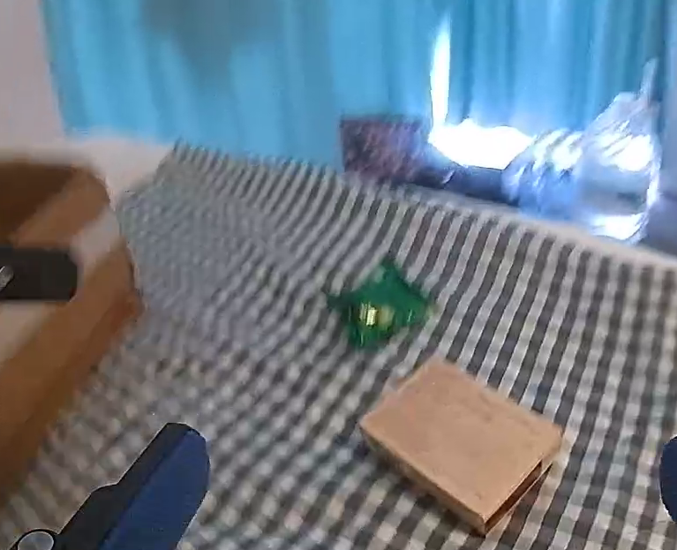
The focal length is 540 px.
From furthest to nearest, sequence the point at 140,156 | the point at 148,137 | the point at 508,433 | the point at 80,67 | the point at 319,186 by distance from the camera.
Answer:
the point at 148,137 → the point at 80,67 → the point at 140,156 → the point at 319,186 → the point at 508,433

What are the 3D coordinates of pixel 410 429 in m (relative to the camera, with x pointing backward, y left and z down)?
(-0.322, -0.043, 0.095)

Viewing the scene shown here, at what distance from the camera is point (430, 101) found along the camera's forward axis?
6.888ft

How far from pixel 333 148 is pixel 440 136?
0.721 metres

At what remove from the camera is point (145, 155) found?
29.49 inches

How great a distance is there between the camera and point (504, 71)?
199.8cm

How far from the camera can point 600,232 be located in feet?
4.791

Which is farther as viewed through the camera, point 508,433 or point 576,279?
point 576,279

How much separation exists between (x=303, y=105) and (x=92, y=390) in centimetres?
116.7

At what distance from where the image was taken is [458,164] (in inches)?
73.89

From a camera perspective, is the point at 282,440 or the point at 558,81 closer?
the point at 282,440

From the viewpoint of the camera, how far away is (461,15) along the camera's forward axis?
6.374ft

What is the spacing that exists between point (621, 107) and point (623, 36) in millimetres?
532

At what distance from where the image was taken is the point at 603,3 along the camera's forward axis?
1.609m

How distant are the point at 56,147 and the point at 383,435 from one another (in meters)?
0.816

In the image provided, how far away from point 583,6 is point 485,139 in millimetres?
676

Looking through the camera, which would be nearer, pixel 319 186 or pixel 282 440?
pixel 282 440

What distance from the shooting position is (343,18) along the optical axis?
1583 mm

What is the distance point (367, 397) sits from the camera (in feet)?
1.250

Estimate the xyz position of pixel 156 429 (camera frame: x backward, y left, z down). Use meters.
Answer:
(-0.376, 0.138, 0.112)

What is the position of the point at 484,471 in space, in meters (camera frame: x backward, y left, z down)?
(-0.288, -0.080, 0.114)

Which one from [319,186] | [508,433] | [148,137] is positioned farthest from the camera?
[148,137]

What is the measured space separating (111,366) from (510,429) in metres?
0.329
